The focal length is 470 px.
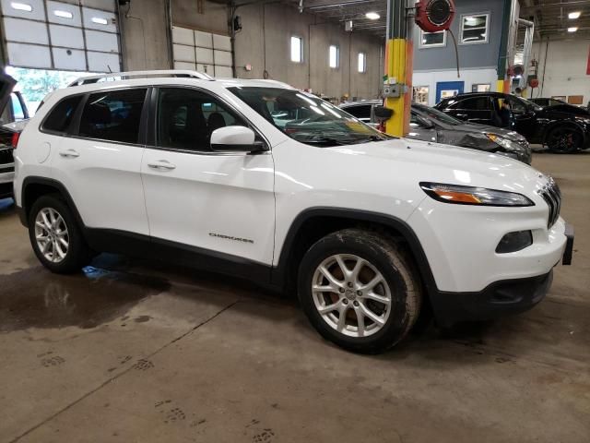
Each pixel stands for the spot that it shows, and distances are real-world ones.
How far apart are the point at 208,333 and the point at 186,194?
901 mm

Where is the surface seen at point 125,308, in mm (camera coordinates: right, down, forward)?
(-1204, 620, 3369)

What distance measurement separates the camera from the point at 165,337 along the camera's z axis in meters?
2.94

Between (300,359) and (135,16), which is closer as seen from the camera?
(300,359)

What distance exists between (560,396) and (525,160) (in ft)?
20.3

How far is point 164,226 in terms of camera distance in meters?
3.25

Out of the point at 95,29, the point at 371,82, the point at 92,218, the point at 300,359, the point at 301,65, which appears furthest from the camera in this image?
the point at 371,82

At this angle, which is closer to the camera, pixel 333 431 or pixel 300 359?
pixel 333 431

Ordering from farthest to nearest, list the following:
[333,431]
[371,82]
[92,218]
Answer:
[371,82]
[92,218]
[333,431]

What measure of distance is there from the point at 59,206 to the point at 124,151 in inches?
36.1

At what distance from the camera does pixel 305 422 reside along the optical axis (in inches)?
83.8

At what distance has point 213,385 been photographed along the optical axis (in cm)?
241

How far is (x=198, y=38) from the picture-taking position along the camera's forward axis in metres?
16.9

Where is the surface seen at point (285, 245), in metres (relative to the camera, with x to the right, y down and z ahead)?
(-0.06, 0.14, 2.76)

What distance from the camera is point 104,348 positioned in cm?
281

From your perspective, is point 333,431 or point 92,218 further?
point 92,218

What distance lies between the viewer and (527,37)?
20.9 m

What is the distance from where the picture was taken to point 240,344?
2.84 metres

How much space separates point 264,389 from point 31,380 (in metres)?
1.22

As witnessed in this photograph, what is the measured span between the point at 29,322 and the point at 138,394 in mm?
1315

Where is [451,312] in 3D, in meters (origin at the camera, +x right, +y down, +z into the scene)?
(0.79, 0.46, 2.40)

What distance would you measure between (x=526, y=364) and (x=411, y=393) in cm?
74

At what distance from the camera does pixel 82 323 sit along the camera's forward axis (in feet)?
10.3
